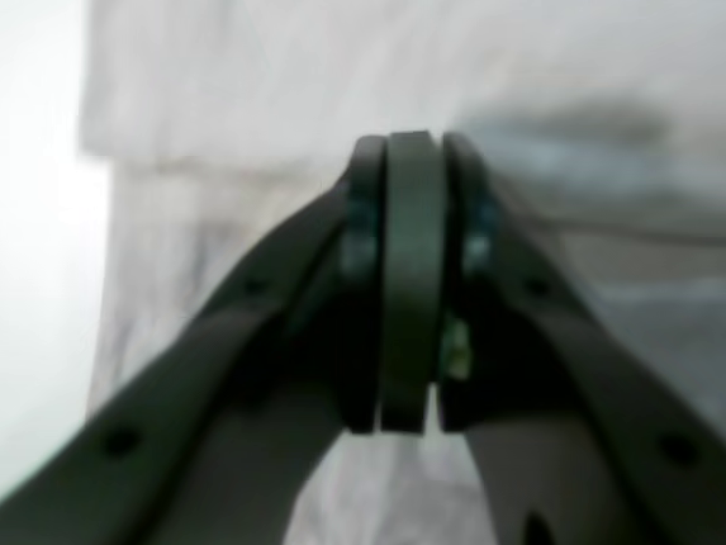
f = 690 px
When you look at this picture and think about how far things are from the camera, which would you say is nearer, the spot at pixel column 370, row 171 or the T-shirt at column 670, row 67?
the spot at pixel column 370, row 171
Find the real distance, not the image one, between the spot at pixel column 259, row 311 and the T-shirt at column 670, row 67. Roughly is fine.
roughly 5 inches
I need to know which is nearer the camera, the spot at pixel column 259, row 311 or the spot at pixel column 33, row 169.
the spot at pixel column 259, row 311
